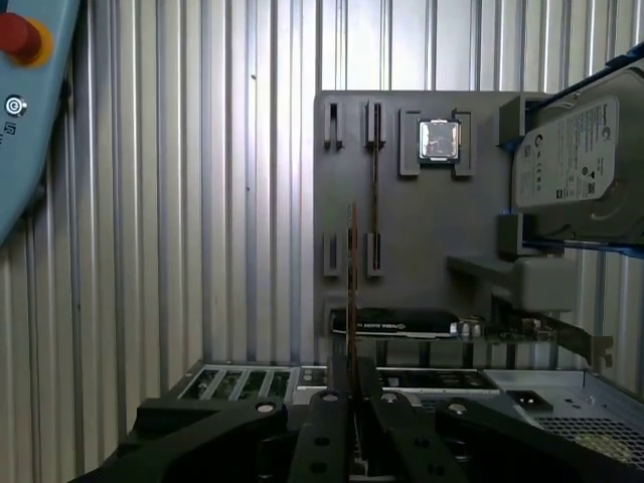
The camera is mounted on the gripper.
Looking through the camera, the blue teach pendant at x=25, y=100 is about 12 inches away.
In camera coordinates, pixel x=138, y=79 has a depth of 13 inches.
From the viewpoint of this photo, the card at x=404, y=325 is 11 inches away.
From the viewpoint of this photo, the hard drive at x=579, y=166 is 10 inches away.
The distance of the grey parts tray at x=404, y=243 from the card at x=404, y=325 is about 4 inches.
